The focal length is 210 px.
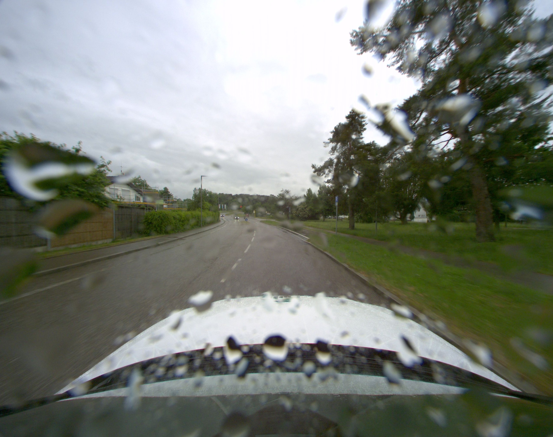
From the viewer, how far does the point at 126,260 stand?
807 cm

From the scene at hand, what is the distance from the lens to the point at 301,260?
7448mm

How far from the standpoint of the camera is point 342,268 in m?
6.23

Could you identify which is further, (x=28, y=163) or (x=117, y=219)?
(x=117, y=219)

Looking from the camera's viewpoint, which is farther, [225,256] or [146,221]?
[146,221]

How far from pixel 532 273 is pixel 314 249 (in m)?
6.78

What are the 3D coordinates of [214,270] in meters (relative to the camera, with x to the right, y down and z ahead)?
(-1.98, 1.57, 6.24)

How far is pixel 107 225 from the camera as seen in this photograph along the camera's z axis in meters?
13.9

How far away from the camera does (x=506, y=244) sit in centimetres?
902

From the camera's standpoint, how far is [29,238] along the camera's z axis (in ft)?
28.7

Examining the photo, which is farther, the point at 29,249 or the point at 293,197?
the point at 293,197

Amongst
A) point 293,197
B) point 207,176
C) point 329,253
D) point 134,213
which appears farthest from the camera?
point 293,197

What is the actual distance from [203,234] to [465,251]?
19643 millimetres

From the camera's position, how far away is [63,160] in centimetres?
920

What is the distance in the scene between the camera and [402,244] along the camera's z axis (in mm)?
11644

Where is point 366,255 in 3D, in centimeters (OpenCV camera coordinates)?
(319, 140, 769)

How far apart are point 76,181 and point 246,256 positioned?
998 centimetres

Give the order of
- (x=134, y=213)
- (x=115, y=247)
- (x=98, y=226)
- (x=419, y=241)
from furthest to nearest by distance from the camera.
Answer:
1. (x=134, y=213)
2. (x=98, y=226)
3. (x=419, y=241)
4. (x=115, y=247)

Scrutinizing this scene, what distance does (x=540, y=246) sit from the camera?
787 centimetres

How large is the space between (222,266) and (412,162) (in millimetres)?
9406

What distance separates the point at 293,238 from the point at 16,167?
548 inches

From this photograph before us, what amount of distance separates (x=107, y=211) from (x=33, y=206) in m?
5.11

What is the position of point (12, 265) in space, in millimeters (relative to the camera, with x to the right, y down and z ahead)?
(-8432, 1498, 6510)
